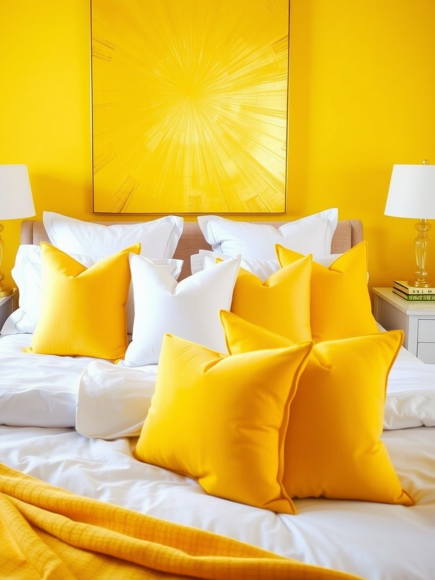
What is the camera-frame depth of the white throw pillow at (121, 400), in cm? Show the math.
Opposite edges: (77, 396), (152, 396)
Physical size parallel to the image plane: about 22.0 cm
Size in pixels = 152 - 77 = 75 px
Focal length: about 580 px
Distance from the camera = focal length * physical size / size in pixels = 580 * 22.0 / 75 = 170.1 cm
